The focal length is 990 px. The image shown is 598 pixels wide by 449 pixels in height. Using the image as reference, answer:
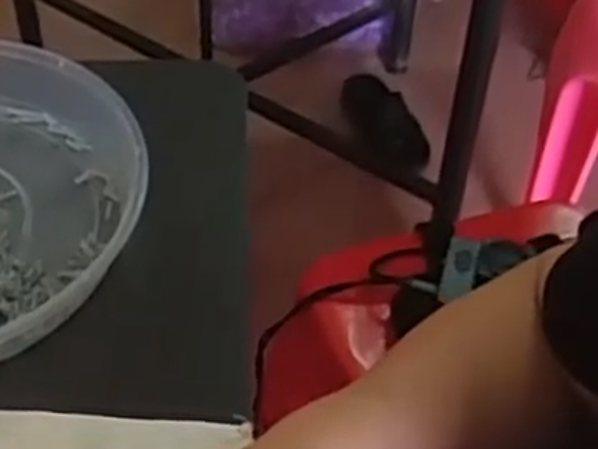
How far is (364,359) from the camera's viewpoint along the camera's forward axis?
32.53 inches

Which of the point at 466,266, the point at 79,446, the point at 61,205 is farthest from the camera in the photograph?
the point at 466,266

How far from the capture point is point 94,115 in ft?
1.814

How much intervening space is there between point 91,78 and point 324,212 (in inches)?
48.53

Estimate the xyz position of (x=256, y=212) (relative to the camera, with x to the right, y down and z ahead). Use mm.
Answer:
(-74, -21, 1721)

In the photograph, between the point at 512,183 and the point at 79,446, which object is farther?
the point at 512,183

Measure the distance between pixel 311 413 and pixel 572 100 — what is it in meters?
1.102

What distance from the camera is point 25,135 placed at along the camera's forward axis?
56.6cm

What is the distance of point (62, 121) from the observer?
22.25 inches

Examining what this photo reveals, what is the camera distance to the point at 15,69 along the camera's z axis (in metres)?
0.572

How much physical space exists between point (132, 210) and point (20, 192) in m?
0.085

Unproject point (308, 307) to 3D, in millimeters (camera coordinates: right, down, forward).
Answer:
(8, 72, 862)

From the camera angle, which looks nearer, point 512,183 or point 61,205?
point 61,205

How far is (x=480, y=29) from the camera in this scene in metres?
1.180

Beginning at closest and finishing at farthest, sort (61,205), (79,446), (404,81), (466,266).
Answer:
(79,446)
(61,205)
(466,266)
(404,81)

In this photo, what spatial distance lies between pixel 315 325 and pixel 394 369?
0.441 metres

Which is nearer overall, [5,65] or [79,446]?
[79,446]

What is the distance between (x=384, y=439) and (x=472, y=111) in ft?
2.860

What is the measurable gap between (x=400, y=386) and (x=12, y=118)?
29.9 centimetres

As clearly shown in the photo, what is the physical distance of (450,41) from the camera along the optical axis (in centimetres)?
192.1

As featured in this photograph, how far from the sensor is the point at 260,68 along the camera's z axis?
5.533 ft

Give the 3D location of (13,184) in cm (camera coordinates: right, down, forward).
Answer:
(-15.6, -2.2, 53.2)

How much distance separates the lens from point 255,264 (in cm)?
175.1
